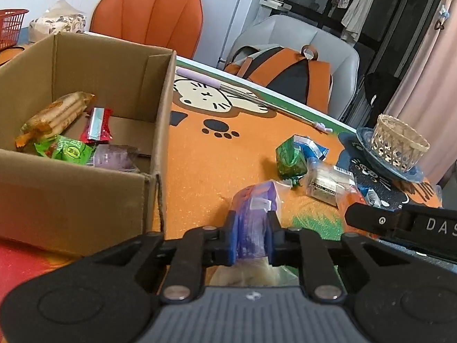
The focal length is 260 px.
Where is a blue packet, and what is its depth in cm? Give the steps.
Pixel: (311, 150)
Endpoints: (293, 140), (325, 158)
Span in pixels = √((325 − 293)² + (158 − 140)²) = 37 px
True span ≈ 5.2 cm
Depth = focal length × true span / span in pixels = 260 × 5.2 / 37 = 36.5 cm
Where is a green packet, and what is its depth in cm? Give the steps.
Pixel: (290, 159)
Endpoints: (287, 140), (295, 185)
Span in pixels = √((295 − 287)² + (185 − 140)²) = 46 px
True span ≈ 5.5 cm
Depth = focal length × true span / span in pixels = 260 × 5.5 / 46 = 31.1 cm
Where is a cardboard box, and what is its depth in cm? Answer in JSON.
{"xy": [35, 200], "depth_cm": 10.4}
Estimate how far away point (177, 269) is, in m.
0.070
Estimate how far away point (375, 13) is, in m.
2.604
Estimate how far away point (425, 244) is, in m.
0.100
